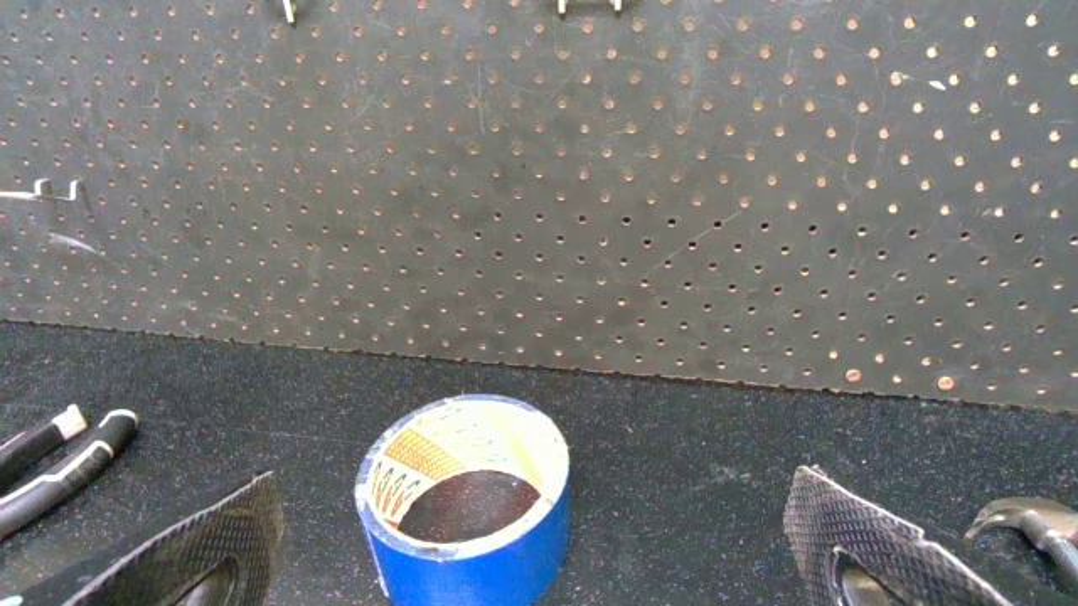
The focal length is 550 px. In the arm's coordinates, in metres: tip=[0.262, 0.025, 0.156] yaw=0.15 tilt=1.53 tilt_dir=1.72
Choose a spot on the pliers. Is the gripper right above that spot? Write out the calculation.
Pliers: pixel (39, 495)
Spot straight below the gripper: below the picture
Error right in the picture ~ -0.260 m
Error up in the picture ~ 0.116 m
Picture right, in the arm's axes = (cos(yaw), sin(yaw)) = (cos(0.15), sin(0.15)) = (0.989, 0.149)
Picture up, in the arm's axes = (-sin(yaw), cos(yaw)) = (-0.149, 0.989)
Move = error right * picture right + error up * picture up = -0.260 * (0.989, 0.149) + 0.116 * (-0.149, 0.989) = (-0.274, 0.076) m
New position = tip + move = (0.262, 0.025) + (-0.274, 0.076) = (-0.012, 0.101) m
Distance to move = sqrt((-0.274)**2 + 0.076**2) = 0.284 m
Lined up (within 0.02 m)? 0.284 >= 0.02, so no
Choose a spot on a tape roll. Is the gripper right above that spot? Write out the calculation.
Tape roll: pixel (462, 480)
Spot straight below the gripper: below the picture
Error right in the picture ~ -0.044 m
Error up in the picture ~ 0.126 m
Picture right, in the arm's axes = (cos(yaw), sin(yaw)) = (cos(0.15), sin(0.15)) = (0.989, 0.149)
Picture up, in the arm's axes = (-sin(yaw), cos(yaw)) = (-0.149, 0.989)
Move = error right * picture right + error up * picture up = -0.044 * (0.989, 0.149) + 0.126 * (-0.149, 0.989) = (-0.062, 0.118) m
New position = tip + move = (0.262, 0.025) + (-0.062, 0.118) = (0.200, 0.143) m
Distance to move = sqrt((-0.062)**2 + 0.118**2) = 0.133 m
Lined up (within 0.02 m)? 0.133 >= 0.02, so no
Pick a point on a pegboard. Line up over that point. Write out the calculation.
Pegboard: pixel (728, 191)
Spot straight below the gripper: below the picture
Error right in the picture ~ 0.103 m
Error up in the picture ~ 0.231 m
Picture right, in the arm's axes = (cos(yaw), sin(yaw)) = (cos(0.15), sin(0.15)) = (0.989, 0.149)
Picture up, in the arm's axes = (-sin(yaw), cos(yaw)) = (-0.149, 0.989)
Move = error right * picture right + error up * picture up = 0.103 * (0.989, 0.149) + 0.231 * (-0.149, 0.989) = (0.067, 0.244) m
New position = tip + move = (0.262, 0.025) + (0.067, 0.244) = (0.329, 0.269) m
Distance to move = sqrt(0.067**2 + 0.244**2) = 0.253 m
Lined up before the move (within 0.02 m)? 0.253 >= 0.02, so no
